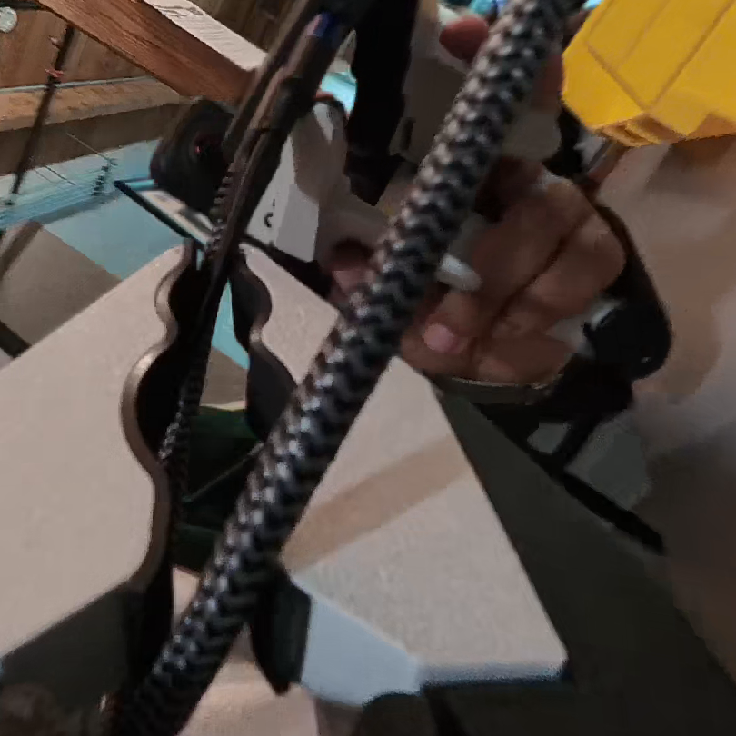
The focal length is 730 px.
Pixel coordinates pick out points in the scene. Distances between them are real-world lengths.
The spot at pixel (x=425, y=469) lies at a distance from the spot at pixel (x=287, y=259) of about 135 mm.
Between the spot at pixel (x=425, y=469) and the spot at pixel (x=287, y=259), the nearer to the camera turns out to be the spot at pixel (x=425, y=469).
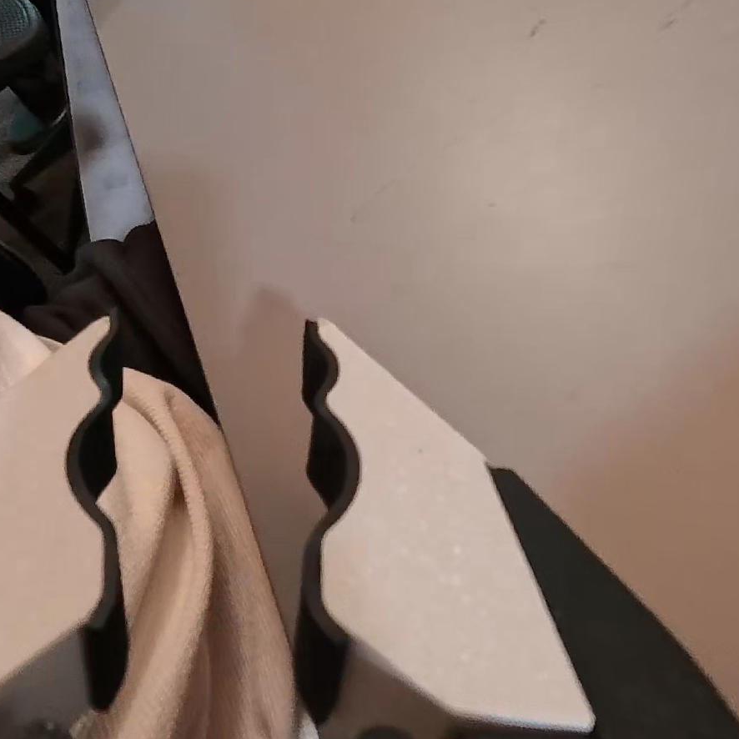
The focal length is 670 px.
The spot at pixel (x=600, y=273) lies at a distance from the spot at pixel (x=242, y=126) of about 145 mm.
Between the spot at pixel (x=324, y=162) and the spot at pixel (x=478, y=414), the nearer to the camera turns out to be the spot at pixel (x=478, y=414).
